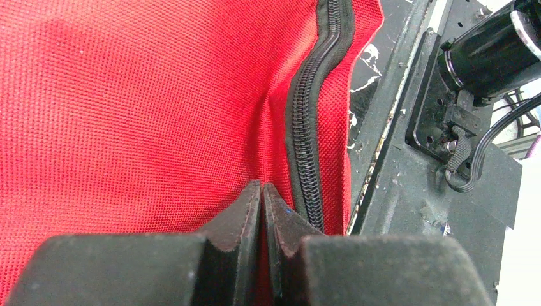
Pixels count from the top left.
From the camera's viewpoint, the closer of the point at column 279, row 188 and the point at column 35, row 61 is the point at column 35, row 61.
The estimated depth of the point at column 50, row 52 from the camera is 9 cm.
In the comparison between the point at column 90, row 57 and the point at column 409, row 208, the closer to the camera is the point at column 90, row 57.
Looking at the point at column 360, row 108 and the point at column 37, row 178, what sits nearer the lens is the point at column 37, row 178.
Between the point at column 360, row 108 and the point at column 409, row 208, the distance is 8 cm.
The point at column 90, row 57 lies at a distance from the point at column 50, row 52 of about 1 cm.
